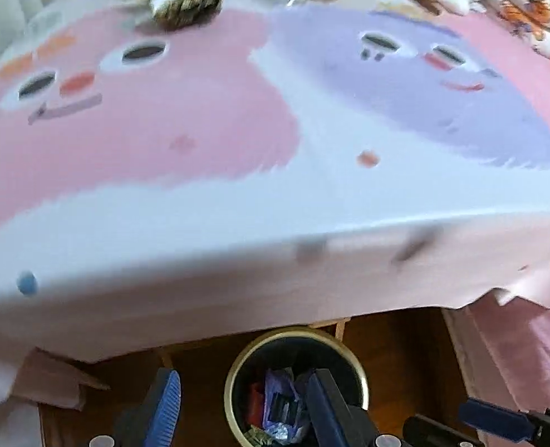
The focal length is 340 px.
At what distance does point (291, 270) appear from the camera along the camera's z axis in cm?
20.5

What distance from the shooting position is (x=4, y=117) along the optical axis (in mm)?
250

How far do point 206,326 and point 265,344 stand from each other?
402 mm

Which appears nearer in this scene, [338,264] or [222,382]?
[338,264]

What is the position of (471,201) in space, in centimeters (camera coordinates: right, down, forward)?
(13.9, -2.1, 21.8)

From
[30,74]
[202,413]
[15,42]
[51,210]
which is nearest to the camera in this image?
[51,210]

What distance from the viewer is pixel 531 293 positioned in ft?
1.175

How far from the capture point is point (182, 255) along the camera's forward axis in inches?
6.98

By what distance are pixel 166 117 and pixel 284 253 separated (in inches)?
5.33

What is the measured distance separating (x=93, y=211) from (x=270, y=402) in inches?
23.32

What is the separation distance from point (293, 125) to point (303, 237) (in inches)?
3.60

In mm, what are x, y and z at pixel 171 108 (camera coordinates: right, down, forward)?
(-75, -90, 244)

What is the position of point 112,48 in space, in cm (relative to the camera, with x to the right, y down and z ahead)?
(-16.5, -19.8, 31.0)

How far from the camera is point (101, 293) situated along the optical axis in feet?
0.564

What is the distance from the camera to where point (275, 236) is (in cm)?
18.7

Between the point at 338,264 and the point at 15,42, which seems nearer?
the point at 338,264

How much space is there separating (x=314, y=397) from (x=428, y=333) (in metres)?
0.816

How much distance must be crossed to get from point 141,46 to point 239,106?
16.0cm

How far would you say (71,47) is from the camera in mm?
325

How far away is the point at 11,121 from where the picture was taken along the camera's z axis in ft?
0.801

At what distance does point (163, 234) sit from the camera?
0.597ft

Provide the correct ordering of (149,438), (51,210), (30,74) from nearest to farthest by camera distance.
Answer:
(149,438) < (51,210) < (30,74)

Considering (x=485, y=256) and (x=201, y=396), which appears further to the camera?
(x=201, y=396)
